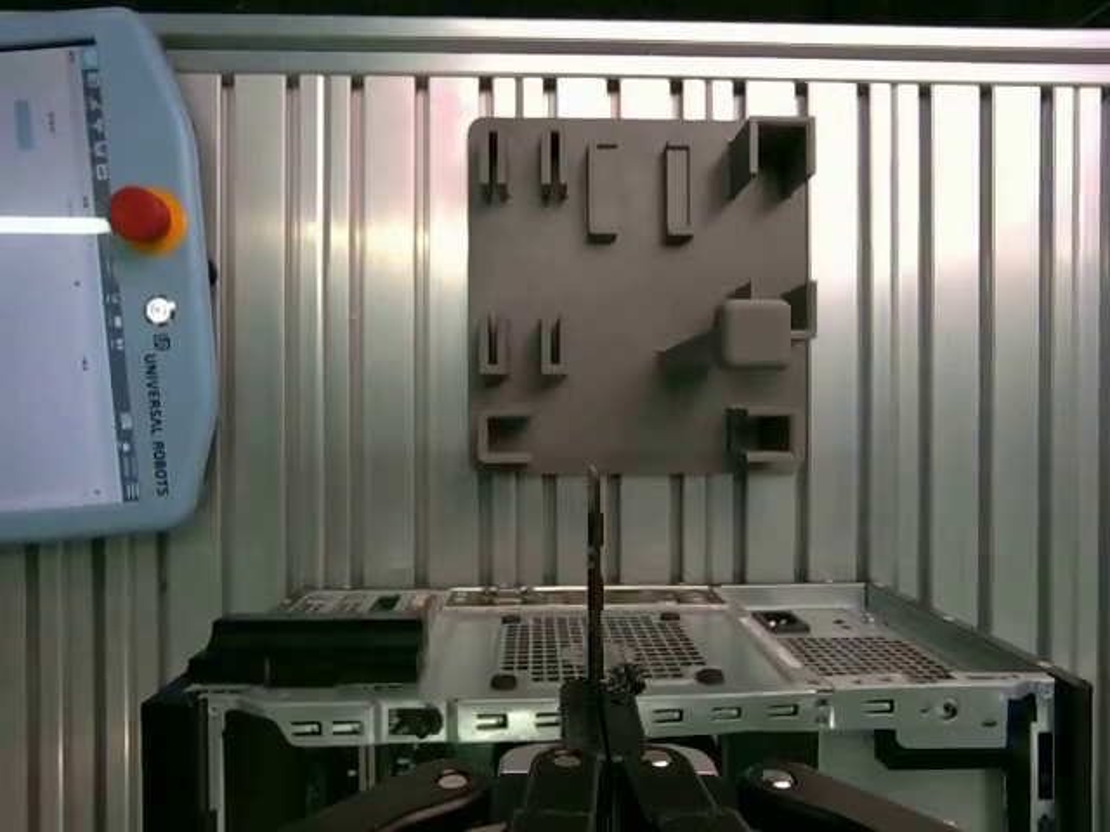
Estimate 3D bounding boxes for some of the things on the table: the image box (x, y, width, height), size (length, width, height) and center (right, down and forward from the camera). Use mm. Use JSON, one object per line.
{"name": "gray plastic fixture plate", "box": [468, 118, 347, 357], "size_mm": [212, 205, 145], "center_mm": [54, -73, 355]}

